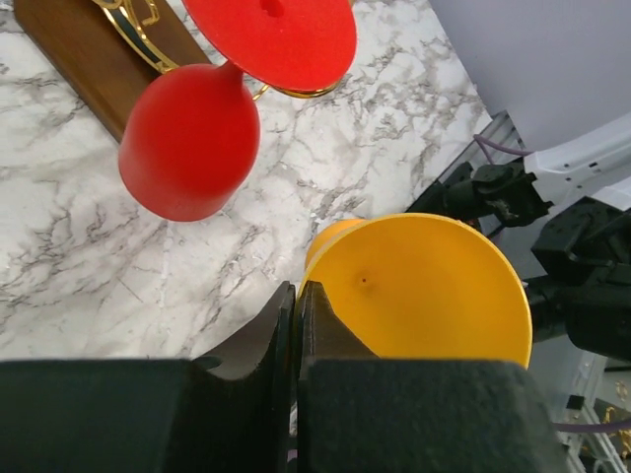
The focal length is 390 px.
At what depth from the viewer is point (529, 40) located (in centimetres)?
68.3

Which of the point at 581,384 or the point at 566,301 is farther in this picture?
the point at 581,384

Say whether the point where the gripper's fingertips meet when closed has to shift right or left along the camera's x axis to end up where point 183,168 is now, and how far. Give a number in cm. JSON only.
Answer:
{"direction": "left", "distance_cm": 6.6}

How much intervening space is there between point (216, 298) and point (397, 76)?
18.01 inches

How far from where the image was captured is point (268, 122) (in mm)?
464

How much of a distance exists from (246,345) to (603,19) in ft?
2.614

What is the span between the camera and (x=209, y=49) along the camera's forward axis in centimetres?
43.6

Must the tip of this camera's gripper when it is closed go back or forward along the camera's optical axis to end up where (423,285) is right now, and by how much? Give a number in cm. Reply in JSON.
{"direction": "forward", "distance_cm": 3.2}

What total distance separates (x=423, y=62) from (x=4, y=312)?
0.672 m

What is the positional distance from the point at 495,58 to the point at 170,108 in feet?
2.424

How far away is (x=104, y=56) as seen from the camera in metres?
0.353

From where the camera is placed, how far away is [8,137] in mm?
316

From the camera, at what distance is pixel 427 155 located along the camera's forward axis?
62.7 centimetres

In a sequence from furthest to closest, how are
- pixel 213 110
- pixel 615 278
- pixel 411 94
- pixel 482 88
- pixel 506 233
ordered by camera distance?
pixel 482 88
pixel 506 233
pixel 411 94
pixel 615 278
pixel 213 110

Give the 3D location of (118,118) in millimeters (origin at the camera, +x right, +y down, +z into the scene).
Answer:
(-184, -113, 352)

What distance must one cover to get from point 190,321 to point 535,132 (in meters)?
0.748

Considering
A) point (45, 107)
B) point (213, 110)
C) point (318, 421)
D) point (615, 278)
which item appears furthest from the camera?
point (45, 107)

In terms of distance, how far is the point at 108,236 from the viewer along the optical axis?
34.5 cm

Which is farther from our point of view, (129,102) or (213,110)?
(129,102)

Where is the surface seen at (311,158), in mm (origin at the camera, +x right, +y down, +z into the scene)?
(-10, -106, 490)

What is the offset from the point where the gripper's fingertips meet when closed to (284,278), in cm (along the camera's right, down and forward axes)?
(-3.2, 2.3, 29.0)

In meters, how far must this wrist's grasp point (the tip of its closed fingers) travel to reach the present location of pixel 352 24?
0.111

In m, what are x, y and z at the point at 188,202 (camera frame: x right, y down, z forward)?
(-0.080, -0.024, 0.237)

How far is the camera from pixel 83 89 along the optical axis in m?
0.343

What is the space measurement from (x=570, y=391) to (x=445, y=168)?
49.2 centimetres

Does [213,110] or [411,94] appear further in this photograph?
[411,94]

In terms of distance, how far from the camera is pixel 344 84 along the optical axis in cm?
54.8
